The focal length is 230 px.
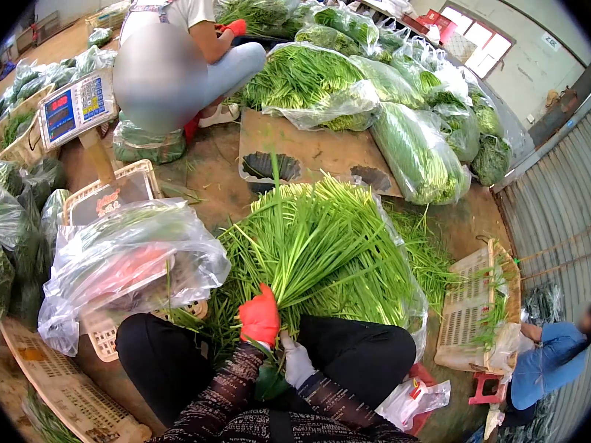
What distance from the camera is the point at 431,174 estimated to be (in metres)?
0.832

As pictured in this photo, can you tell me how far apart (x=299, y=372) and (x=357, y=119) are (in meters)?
1.027

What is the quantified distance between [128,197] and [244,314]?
1.462ft

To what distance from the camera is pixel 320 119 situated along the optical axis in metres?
0.922

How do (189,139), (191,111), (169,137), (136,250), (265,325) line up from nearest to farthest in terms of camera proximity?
1. (136,250)
2. (265,325)
3. (191,111)
4. (169,137)
5. (189,139)

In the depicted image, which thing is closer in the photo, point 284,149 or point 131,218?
point 131,218

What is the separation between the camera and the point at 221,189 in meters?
0.880

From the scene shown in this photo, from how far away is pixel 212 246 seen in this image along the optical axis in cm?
40.4

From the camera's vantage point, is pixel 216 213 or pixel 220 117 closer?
pixel 216 213

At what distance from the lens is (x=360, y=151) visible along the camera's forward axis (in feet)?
3.410

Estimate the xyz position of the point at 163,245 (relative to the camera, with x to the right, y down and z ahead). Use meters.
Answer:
(-0.214, 0.038, 0.322)

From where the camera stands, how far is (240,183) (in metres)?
0.903

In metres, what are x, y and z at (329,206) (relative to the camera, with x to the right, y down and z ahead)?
(0.106, -0.047, 0.695)

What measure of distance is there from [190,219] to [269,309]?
9.92 inches

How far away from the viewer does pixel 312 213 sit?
674 mm

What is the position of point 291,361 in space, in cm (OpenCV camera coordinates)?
(-0.8, 27.3, 38.1)

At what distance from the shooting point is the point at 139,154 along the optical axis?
771 mm

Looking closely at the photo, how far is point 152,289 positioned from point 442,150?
4.114 feet

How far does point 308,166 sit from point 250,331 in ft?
2.239

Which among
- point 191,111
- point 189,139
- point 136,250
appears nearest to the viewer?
point 136,250

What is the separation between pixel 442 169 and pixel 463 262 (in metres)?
0.517

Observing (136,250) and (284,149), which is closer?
(136,250)

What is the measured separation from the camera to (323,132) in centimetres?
100.5
